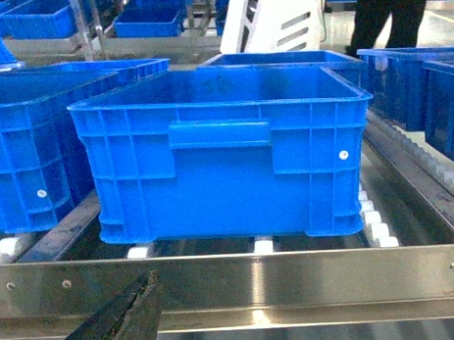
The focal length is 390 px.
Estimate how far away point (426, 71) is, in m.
0.838
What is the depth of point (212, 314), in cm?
43.8
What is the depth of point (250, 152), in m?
0.425
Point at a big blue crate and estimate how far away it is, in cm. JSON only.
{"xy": [202, 153], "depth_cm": 42.3}
